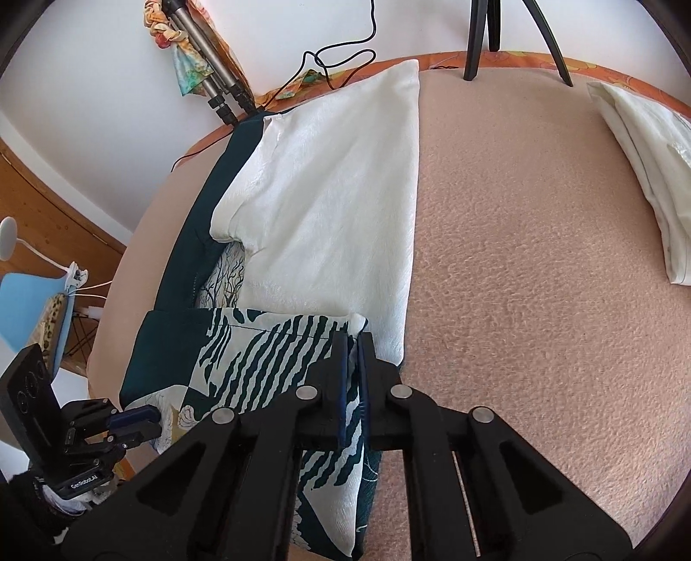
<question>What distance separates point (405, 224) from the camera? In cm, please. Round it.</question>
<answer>15</answer>
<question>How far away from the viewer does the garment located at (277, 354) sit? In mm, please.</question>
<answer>144</answer>
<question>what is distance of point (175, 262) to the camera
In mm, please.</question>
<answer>246</answer>
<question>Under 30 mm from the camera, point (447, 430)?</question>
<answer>No.</answer>
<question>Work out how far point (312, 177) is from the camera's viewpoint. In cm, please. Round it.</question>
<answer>21</answer>
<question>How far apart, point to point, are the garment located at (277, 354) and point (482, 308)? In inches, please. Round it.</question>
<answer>4</answer>
